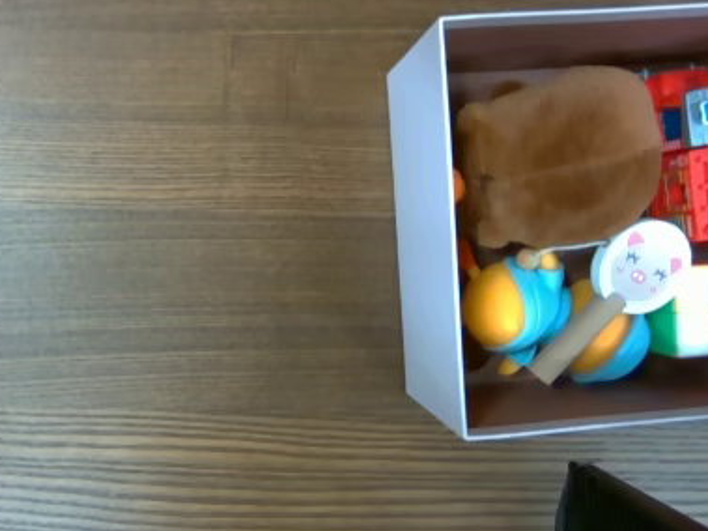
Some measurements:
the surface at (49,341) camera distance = 330 millimeters
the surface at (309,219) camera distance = 358 millimeters
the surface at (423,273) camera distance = 321 millimeters
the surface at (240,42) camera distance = 347 millimeters
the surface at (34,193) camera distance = 326 millimeters
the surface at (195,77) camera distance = 343 millimeters
